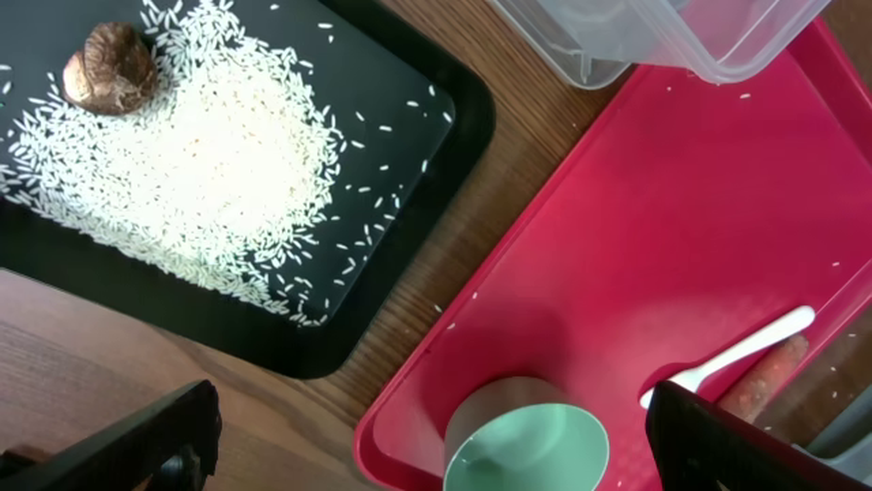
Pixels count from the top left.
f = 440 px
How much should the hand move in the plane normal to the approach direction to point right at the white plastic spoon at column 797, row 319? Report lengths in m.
0.294 m right, 0.138 m down
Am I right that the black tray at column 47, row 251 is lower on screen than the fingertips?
no
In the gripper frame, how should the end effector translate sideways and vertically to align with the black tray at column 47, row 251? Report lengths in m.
0.195 m left, 0.026 m down
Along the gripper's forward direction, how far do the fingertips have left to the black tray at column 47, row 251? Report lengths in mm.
~124 mm
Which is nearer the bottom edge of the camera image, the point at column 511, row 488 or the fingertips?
the point at column 511, row 488
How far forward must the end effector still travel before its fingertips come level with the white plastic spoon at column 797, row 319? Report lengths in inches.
~8.8 in
